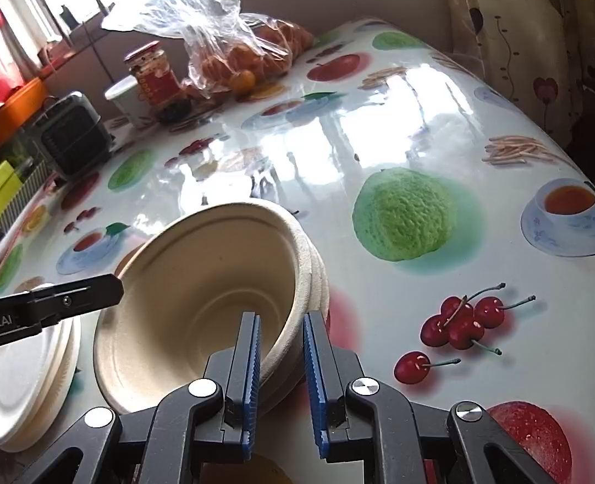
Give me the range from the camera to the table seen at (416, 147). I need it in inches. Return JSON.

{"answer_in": 10.5}

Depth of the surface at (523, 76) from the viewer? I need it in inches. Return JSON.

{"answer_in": 15.1}

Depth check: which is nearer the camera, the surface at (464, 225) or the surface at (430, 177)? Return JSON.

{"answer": "surface at (464, 225)"}

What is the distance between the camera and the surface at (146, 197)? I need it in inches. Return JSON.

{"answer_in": 14.2}

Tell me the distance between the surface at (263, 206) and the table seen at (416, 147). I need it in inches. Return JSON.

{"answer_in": 6.4}

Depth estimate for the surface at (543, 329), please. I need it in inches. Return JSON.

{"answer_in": 5.5}

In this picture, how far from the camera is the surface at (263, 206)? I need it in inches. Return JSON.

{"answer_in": 6.9}

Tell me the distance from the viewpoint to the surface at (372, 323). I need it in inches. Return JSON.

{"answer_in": 7.2}

